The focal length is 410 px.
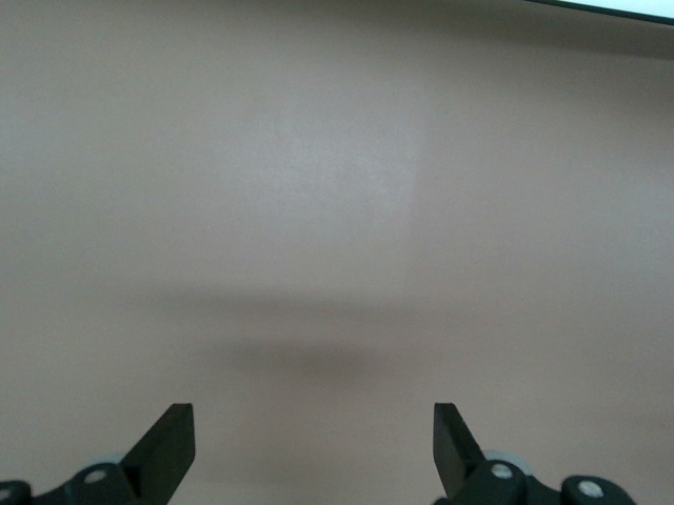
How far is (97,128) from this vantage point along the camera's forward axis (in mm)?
532

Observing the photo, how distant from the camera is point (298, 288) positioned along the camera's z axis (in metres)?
0.566

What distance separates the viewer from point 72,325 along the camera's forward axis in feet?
1.797

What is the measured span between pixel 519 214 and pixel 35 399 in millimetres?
719

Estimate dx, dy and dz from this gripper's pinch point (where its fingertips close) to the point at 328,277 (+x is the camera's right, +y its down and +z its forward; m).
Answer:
(-0.007, -0.034, 0.404)

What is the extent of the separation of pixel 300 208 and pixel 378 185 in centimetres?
11.2

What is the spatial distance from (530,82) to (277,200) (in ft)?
1.279

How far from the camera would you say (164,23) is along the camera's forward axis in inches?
20.79

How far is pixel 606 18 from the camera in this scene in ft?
1.867

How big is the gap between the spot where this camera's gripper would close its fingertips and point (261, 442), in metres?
0.472

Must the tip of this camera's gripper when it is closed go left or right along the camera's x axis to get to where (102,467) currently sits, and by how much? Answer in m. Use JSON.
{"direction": "left", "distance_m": 0.053}

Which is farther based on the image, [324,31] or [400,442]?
[400,442]

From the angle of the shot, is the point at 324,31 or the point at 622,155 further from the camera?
the point at 622,155

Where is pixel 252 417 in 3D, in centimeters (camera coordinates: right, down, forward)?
(-12.4, 22.6, 57.5)

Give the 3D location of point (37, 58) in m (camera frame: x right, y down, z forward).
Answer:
(-0.389, -0.255, 0.520)

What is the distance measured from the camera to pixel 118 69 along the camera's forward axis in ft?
1.733

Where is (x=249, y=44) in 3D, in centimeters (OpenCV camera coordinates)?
(-12.1, -28.2, 53.7)

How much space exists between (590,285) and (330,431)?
43.6cm

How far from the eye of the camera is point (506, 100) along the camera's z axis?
0.567 meters

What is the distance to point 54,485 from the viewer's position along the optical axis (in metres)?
0.558

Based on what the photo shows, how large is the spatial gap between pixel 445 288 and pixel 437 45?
336 millimetres

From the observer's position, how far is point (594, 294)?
23.54 inches

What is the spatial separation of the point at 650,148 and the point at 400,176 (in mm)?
370

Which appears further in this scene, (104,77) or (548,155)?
(548,155)

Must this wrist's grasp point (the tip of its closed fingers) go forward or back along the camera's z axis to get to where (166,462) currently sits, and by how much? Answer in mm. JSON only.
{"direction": "back", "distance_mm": 36}
